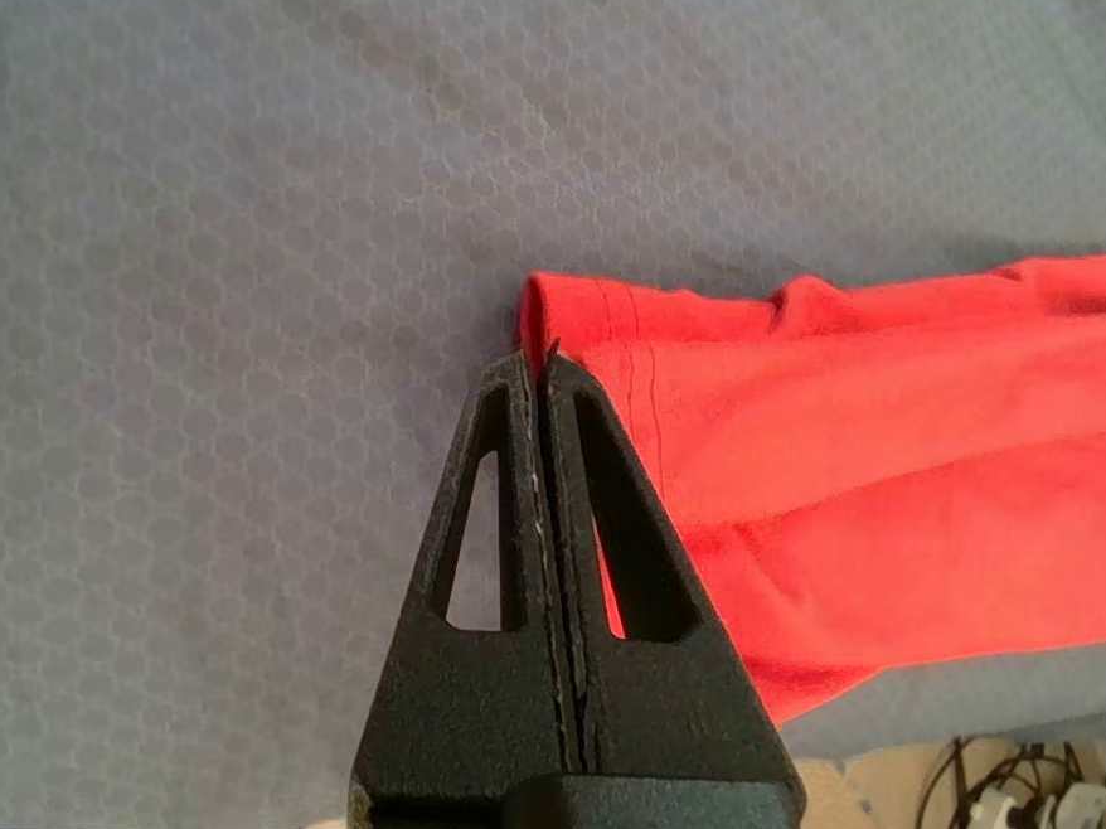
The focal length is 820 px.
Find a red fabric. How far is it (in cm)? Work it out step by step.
Pixel: (944, 491)
Opposite edges: (892, 284), (905, 664)
Size in the image = √((905 − 892)² + (664 − 284)²) = 380 px
Physical size ≈ 11.8 cm
Distance from the camera = focal length × physical size / size in the image = 820 × 11.8 / 380 = 25.5 cm
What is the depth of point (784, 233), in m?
0.250
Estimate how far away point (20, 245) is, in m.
0.160
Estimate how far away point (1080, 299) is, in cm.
28.8
